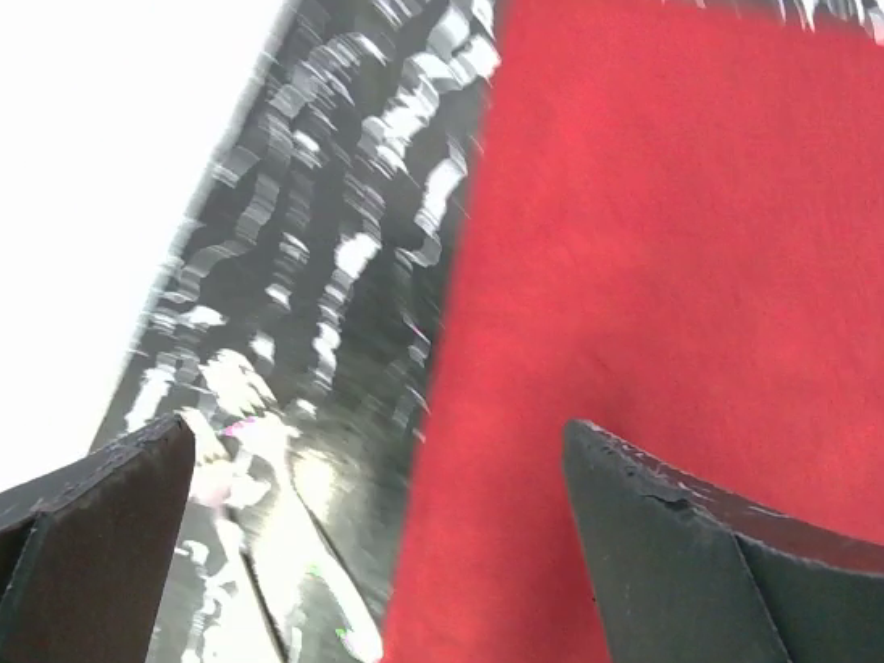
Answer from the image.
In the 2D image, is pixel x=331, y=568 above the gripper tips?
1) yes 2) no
2)

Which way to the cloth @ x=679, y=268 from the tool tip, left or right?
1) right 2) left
1)

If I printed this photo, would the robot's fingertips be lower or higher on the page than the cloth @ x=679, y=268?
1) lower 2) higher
1)

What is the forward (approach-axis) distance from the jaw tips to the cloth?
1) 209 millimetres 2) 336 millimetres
1)

